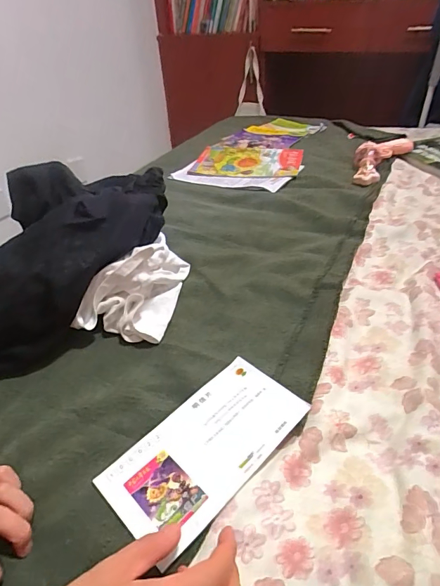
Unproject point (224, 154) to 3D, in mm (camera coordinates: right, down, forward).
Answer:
(13, -379, 1089)

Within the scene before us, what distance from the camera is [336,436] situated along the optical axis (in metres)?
0.41

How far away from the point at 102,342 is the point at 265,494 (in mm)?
296

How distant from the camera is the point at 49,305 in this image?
477 millimetres

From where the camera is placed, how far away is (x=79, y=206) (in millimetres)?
530

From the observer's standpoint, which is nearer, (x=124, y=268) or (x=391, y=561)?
(x=391, y=561)

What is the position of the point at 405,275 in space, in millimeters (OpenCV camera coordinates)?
(299, -29, 638)

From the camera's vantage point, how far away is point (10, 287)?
1.556 ft

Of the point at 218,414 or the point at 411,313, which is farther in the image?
the point at 411,313

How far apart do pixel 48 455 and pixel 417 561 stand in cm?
34.9

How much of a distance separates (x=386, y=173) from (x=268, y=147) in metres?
0.35

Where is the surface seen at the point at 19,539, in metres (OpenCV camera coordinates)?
(-0.178, 0.219, 0.351)

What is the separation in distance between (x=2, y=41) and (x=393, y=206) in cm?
144.0

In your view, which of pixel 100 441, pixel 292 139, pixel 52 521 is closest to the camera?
pixel 52 521

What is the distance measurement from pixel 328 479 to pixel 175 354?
0.23 metres

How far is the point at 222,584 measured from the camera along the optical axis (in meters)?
0.28

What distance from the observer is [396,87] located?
59.85 inches

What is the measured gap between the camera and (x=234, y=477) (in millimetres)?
372

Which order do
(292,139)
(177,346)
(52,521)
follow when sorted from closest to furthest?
(52,521) → (177,346) → (292,139)

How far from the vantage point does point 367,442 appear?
41.8 cm

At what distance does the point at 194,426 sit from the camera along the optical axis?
0.41 m

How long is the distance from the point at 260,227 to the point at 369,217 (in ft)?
0.69

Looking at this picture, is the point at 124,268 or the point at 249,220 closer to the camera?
the point at 124,268
